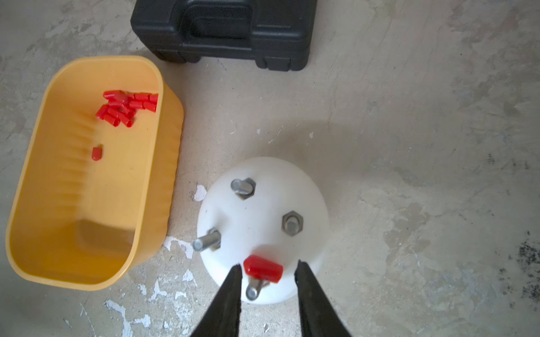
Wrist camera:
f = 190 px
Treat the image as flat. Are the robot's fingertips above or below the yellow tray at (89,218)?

below

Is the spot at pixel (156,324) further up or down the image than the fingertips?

down

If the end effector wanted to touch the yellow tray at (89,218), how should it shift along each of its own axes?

left: 25.7 centimetres / down: 9.2 centimetres / forward: 14.6 centimetres

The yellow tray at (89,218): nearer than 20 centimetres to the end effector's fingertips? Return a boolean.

false

